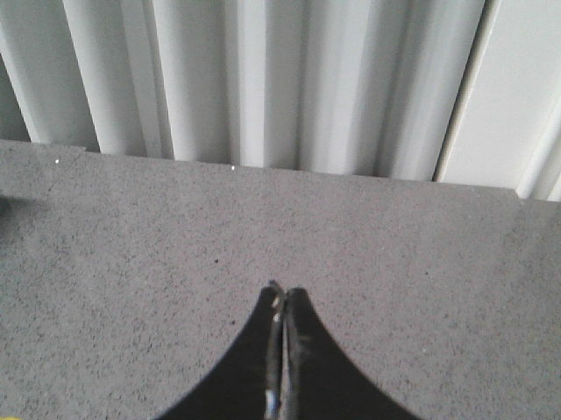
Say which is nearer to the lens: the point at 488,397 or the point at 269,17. point at 488,397
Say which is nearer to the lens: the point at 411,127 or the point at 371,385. point at 371,385
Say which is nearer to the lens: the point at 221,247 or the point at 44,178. point at 221,247
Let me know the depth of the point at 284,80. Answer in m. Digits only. 0.617
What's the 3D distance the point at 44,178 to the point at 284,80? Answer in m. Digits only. 0.383
